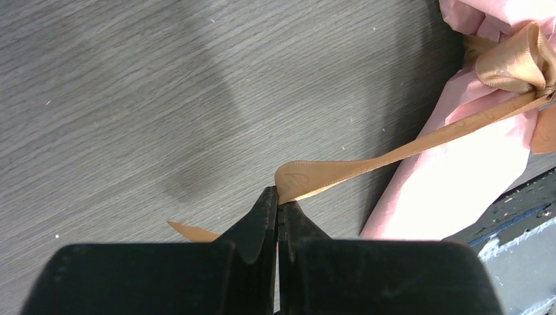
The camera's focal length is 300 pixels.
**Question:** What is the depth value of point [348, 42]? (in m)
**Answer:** It's about 0.183 meters away.

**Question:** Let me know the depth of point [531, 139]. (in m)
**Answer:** About 0.206 meters from the camera.

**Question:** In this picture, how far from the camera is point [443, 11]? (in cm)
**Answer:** Maybe 18.6 centimeters.

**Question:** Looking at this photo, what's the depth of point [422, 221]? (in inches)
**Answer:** Maybe 10.2 inches.

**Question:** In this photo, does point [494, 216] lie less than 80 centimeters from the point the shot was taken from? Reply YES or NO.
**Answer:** YES

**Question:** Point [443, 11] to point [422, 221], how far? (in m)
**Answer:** Approximately 0.166 meters.

